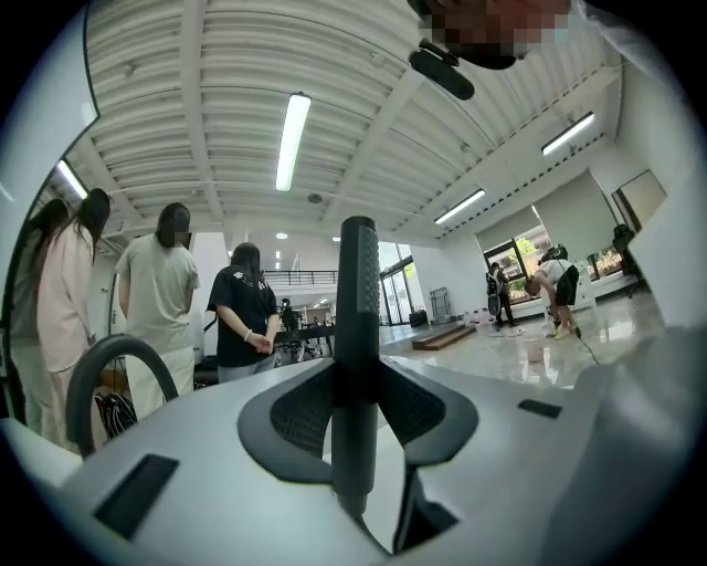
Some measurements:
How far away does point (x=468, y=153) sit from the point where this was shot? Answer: 1.84 meters
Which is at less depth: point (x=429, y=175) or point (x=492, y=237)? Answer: point (x=429, y=175)
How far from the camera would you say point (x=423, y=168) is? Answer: 2.17 meters
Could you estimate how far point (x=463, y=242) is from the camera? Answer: 4.20 meters
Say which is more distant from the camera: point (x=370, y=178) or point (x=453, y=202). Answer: point (x=453, y=202)
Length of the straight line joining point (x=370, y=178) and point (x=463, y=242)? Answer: 3.49 meters
